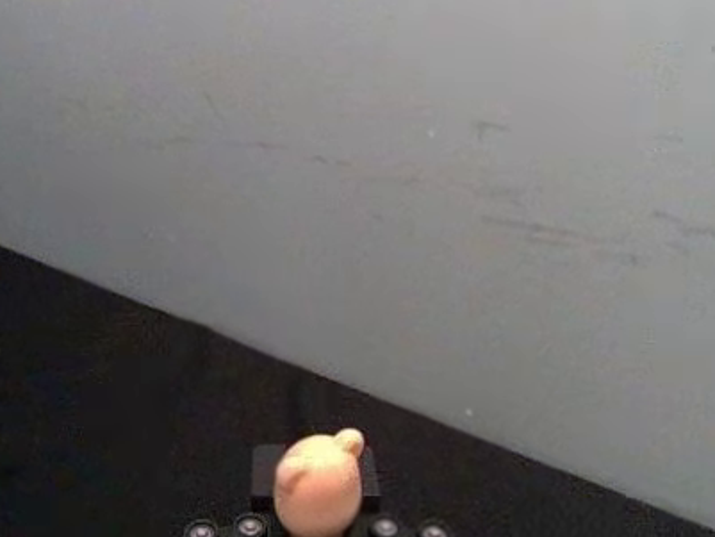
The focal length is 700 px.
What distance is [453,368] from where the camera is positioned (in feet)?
1.707

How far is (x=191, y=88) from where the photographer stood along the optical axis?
55.4cm

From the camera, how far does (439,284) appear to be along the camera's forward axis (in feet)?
1.647

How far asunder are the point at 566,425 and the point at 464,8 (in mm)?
280

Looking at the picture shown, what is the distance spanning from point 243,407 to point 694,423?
29.7 centimetres

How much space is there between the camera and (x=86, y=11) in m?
0.585

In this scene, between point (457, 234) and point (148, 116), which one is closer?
point (457, 234)

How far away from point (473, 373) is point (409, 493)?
102mm

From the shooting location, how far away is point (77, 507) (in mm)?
421

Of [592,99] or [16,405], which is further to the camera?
[16,405]

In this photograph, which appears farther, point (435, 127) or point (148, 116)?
point (148, 116)

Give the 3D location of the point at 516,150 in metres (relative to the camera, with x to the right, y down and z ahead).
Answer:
(0.096, -0.073, 0.442)

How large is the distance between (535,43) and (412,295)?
0.630 feet

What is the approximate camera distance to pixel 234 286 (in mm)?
605

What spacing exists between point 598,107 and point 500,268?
120 mm

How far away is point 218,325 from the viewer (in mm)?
630

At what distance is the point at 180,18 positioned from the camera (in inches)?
21.11

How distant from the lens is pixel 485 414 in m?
0.520

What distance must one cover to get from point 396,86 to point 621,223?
16.3 cm

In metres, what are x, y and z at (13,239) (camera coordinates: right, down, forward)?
(-0.391, -0.032, 0.759)

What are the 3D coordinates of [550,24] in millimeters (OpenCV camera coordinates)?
(108, -139, 406)
